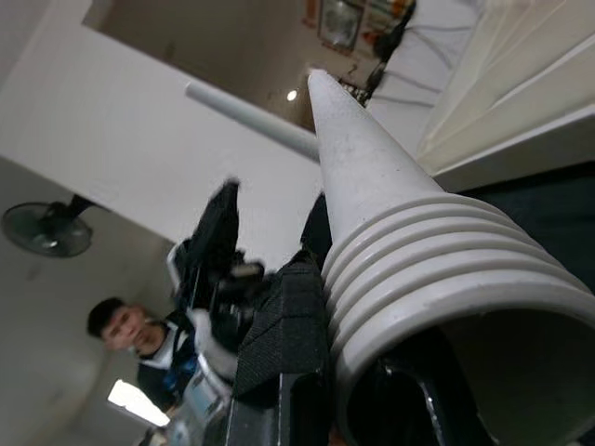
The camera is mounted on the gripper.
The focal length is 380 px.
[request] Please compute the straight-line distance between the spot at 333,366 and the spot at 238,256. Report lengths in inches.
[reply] 7.7 in
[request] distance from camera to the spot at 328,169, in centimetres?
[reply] 13.2 cm
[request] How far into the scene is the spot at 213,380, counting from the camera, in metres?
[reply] 0.245 m
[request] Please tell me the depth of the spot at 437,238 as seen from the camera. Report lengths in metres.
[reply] 0.062 m
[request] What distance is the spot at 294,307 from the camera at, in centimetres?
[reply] 6.6 cm
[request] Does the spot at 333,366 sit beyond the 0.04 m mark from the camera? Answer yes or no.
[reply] yes
